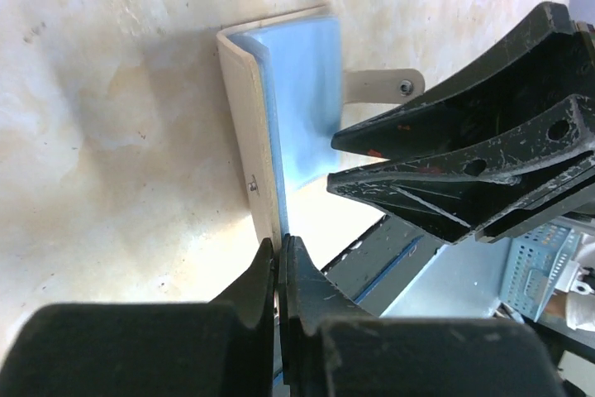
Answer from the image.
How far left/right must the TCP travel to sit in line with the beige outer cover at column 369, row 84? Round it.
Roughly 5 centimetres to the right.

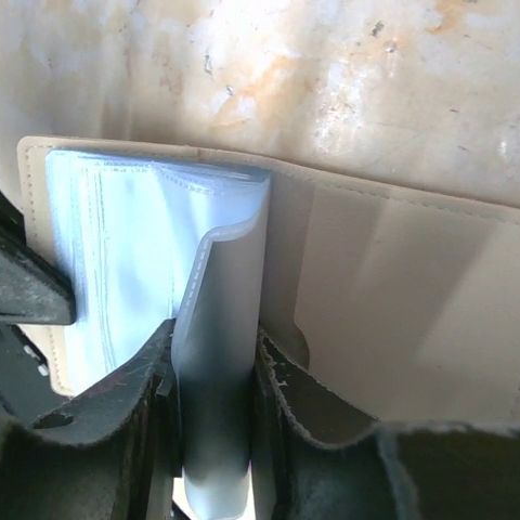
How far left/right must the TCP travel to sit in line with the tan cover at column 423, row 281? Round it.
Roughly 5 centimetres to the right.

